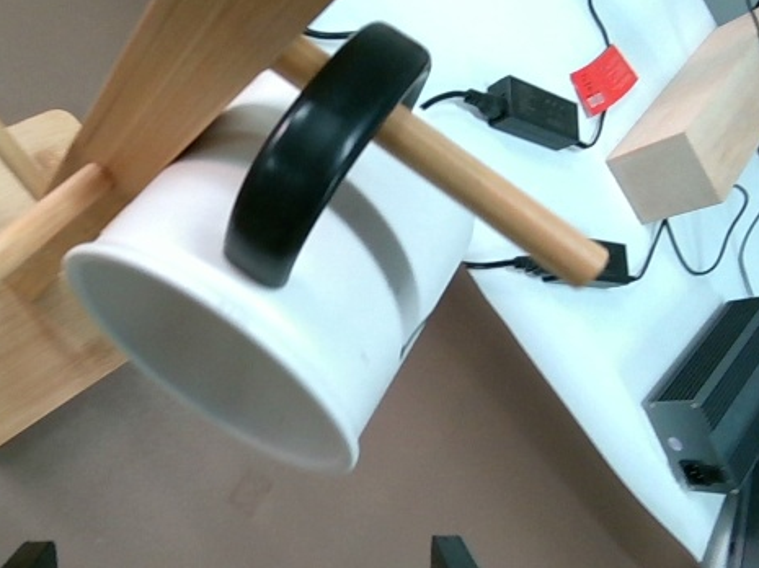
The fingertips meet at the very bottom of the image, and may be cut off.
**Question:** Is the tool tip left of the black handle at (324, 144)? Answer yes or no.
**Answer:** yes

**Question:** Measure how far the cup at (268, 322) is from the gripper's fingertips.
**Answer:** 67 mm

